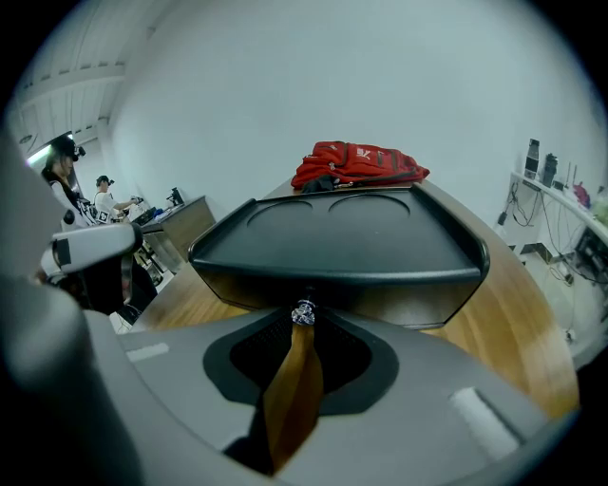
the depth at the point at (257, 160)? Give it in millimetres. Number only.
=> 849
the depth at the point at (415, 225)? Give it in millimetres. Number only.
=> 104
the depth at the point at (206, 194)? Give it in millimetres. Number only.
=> 1135
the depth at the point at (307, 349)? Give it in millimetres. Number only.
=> 114
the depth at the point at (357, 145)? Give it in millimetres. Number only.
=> 499
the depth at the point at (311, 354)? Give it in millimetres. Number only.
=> 110
